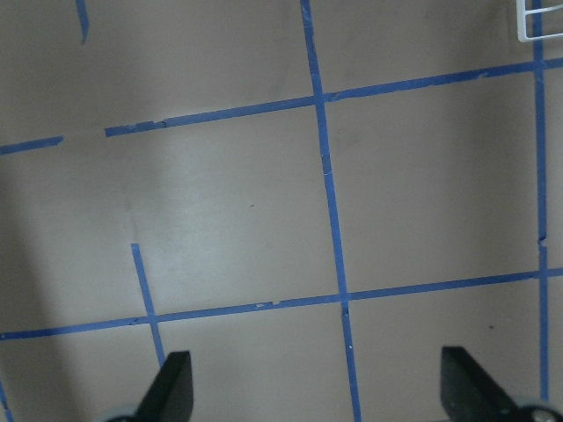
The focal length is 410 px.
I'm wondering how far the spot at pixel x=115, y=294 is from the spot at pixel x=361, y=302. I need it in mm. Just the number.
312
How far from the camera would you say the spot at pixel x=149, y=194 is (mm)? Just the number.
491
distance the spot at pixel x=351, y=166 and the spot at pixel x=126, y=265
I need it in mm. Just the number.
302
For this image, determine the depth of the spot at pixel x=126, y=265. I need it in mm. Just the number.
512
